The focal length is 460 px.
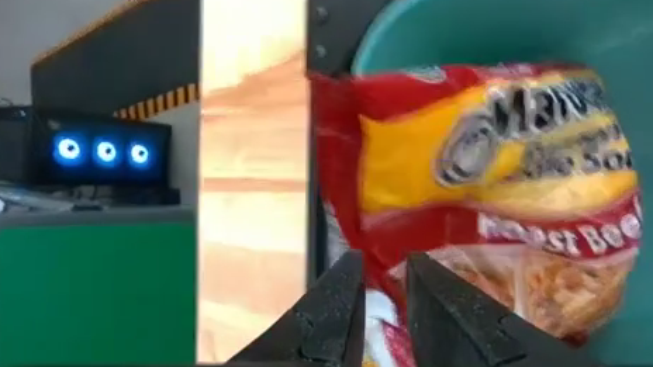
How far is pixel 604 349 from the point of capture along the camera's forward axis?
6.87 inches

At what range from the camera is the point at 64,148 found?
1.350 m

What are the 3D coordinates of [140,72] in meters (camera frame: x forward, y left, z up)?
(1.784, 0.716, 0.427)

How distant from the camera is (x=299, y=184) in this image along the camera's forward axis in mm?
271

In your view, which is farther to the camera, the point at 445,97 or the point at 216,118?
the point at 216,118

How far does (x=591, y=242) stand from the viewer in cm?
13.3

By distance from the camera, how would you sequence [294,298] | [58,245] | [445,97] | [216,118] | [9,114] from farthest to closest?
1. [9,114]
2. [58,245]
3. [216,118]
4. [294,298]
5. [445,97]

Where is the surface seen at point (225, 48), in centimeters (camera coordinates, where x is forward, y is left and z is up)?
(31.4, 6.8, 9.2)

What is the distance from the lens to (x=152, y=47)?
1743mm

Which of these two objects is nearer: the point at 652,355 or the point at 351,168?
the point at 351,168

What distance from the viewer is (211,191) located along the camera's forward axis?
1.032 ft

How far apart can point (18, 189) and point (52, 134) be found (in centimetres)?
17.7

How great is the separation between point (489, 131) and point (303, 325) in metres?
0.073

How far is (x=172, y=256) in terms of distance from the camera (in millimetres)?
1030

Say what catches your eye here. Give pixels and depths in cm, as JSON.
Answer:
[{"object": "red-and-yellow packet", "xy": [487, 201], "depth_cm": 12.7}]

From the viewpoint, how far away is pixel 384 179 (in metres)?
0.114

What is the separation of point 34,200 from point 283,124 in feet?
3.928
